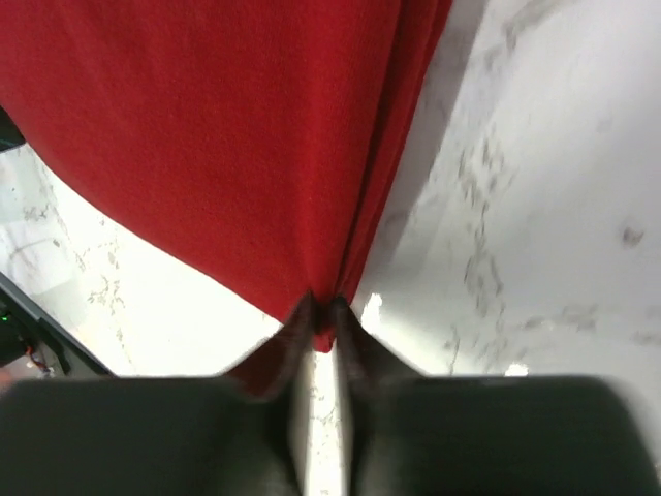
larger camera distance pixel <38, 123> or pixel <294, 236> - Pixel <38, 123>
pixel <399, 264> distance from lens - 14.0 cm
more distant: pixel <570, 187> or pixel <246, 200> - Pixel <246, 200>
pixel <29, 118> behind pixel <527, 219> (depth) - 10.7 cm
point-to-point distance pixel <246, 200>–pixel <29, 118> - 14.8 cm
